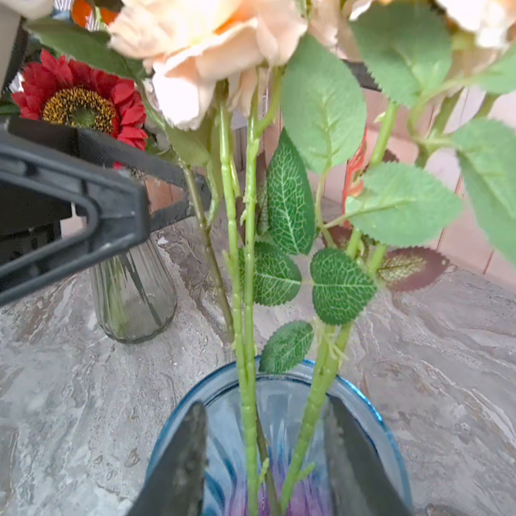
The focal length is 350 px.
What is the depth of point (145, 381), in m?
0.41
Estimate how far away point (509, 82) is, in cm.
9.0
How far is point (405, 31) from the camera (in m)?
0.11
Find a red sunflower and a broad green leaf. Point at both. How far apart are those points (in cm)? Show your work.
Red sunflower: pixel (69, 93), depth ≈ 27.3 cm
Broad green leaf: pixel (341, 283), depth ≈ 14.0 cm
Offset across the image ≈ 21.5 cm
Depth offset = 27.3 - 14.0 = 13.3 cm
Total distance = sqrt(offset across the image^2 + depth offset^2) = sqrt(21.5^2 + 13.3^2) = 25.3 cm
